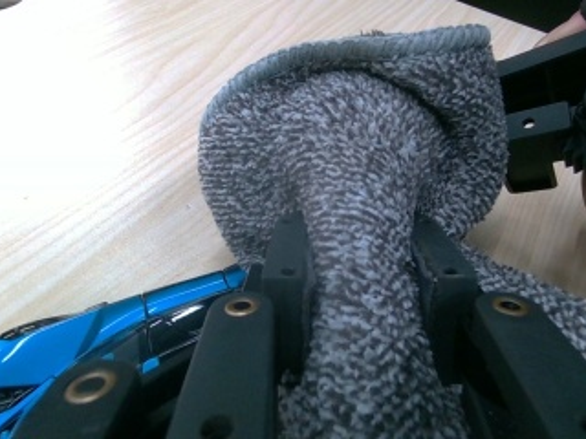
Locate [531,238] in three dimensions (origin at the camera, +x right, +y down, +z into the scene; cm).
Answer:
(11.0, 0.9, 17.6)

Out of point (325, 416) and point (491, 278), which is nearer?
point (325, 416)

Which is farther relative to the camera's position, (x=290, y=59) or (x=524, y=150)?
(x=524, y=150)

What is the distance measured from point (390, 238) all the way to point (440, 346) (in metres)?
0.02

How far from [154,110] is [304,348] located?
179 millimetres

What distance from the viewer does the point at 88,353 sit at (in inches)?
4.16

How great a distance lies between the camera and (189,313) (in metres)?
0.10

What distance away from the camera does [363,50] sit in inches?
3.59

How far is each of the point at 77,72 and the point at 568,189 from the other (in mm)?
274

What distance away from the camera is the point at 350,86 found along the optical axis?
93mm

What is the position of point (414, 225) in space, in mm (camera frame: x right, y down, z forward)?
(27, 1, 88)

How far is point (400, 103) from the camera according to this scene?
0.301 ft

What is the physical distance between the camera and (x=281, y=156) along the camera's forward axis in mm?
97

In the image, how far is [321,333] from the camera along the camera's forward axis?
70mm

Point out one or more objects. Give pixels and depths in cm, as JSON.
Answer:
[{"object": "towel", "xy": [367, 183], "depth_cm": 8.4}]

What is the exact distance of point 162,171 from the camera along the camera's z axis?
187 mm

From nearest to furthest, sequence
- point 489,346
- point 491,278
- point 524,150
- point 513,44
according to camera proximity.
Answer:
point 489,346 → point 491,278 → point 524,150 → point 513,44

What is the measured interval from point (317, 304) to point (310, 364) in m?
0.01
